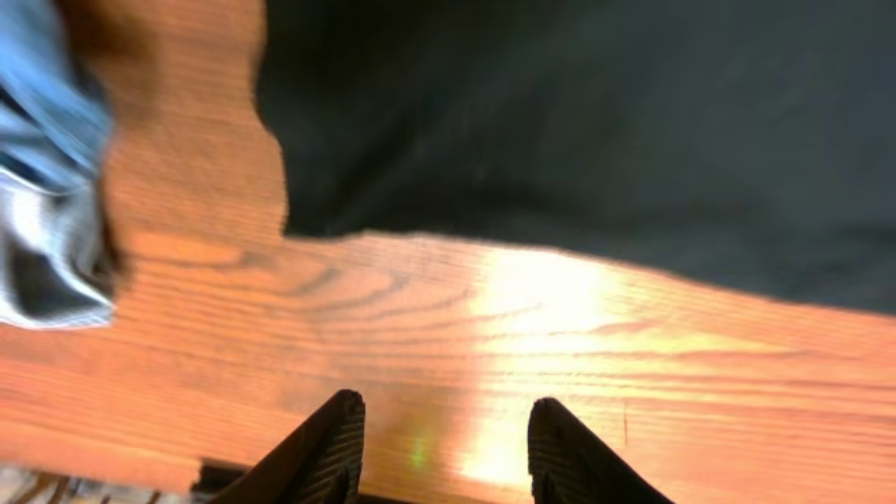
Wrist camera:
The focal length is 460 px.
Question: How far in front of the tool tip does the black garment at (648, 132) sit along the tool axis, ignoring sideways offset? Round it.
Answer: Roughly 0.09 m

Question: Does the black garment at (648, 132) appear on the left or right relative to the tool tip?
Answer: Right

